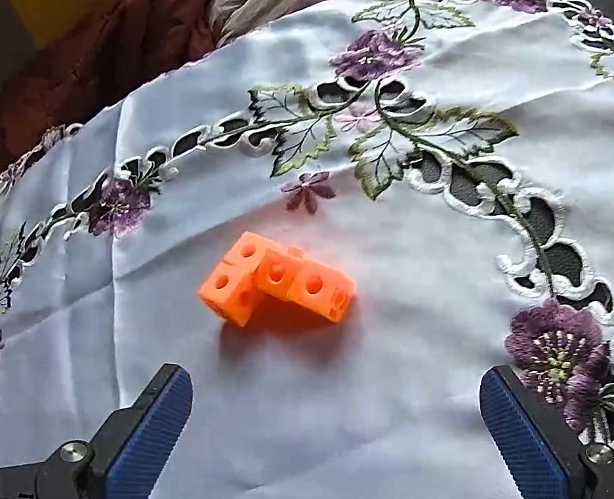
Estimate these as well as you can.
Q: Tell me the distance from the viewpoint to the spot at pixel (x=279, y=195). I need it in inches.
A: 8.8 inches
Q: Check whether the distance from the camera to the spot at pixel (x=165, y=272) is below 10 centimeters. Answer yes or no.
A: No
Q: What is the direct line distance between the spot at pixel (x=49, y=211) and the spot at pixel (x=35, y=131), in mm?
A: 312 millimeters
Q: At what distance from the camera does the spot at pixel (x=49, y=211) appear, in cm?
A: 29.6 centimeters
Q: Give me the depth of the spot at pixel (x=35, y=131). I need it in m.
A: 0.493 meters
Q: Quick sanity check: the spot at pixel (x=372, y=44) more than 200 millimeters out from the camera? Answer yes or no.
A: Yes
